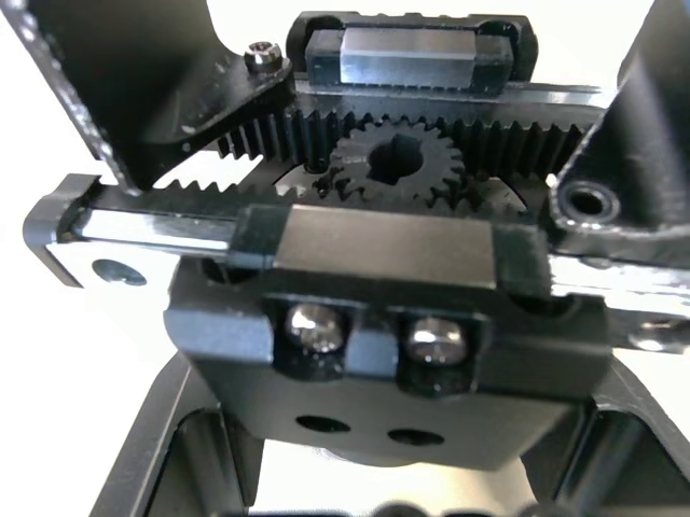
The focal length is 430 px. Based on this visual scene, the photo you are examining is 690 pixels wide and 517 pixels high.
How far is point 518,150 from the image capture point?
0.205ft

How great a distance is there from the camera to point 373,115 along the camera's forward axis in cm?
6.2

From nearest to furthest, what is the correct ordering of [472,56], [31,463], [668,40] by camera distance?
[668,40] → [472,56] → [31,463]

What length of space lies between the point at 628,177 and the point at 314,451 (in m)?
0.083

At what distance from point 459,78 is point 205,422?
0.061m

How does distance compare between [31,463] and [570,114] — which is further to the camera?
[31,463]

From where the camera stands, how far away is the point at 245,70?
0.061 meters

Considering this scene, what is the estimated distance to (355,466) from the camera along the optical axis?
0.305 ft

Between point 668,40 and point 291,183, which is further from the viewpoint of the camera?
point 291,183

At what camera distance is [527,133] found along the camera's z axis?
0.060m

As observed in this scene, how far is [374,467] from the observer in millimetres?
92

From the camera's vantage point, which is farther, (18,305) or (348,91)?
(18,305)

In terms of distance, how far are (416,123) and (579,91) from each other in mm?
25

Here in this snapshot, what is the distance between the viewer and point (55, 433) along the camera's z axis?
99 millimetres

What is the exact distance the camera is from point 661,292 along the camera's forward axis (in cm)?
4.3

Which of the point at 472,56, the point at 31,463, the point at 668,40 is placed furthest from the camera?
the point at 31,463

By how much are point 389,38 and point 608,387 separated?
0.199ft

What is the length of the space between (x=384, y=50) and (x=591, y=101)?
0.032 m

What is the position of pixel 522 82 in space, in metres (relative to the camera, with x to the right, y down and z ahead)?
(0.028, -0.027, 0.065)

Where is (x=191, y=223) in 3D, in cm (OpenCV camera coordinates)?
(-1.8, -0.4, 5.1)

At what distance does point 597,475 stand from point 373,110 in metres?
0.063

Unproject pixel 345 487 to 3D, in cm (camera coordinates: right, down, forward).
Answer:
(0.1, 5.1, 9.1)

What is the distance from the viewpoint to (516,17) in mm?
65
